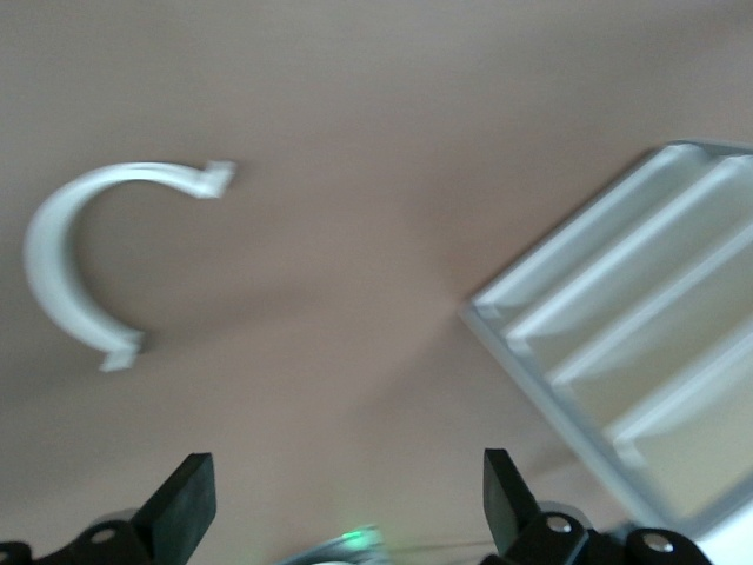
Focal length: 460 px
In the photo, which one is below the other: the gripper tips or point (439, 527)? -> point (439, 527)
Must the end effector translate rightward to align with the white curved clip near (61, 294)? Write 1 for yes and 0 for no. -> 0
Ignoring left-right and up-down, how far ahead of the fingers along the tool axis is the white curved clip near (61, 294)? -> 7.8 in
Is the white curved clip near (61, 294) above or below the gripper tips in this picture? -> above
